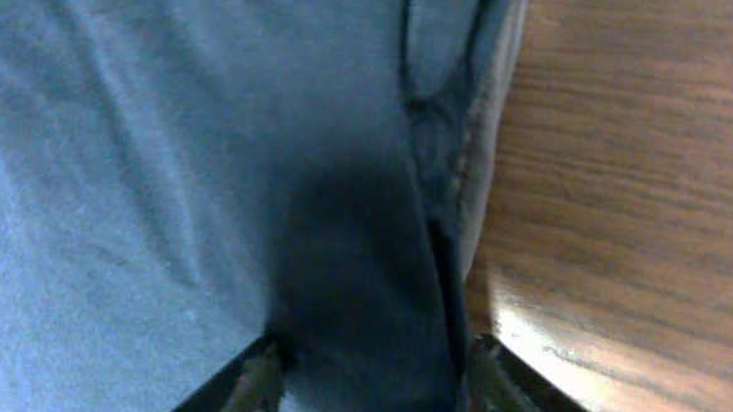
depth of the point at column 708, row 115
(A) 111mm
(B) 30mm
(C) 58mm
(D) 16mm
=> (A)
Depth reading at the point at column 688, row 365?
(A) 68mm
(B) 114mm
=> (B)
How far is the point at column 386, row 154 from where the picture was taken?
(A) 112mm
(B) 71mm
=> (A)
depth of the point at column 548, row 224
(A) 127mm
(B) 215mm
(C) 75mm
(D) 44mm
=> (A)
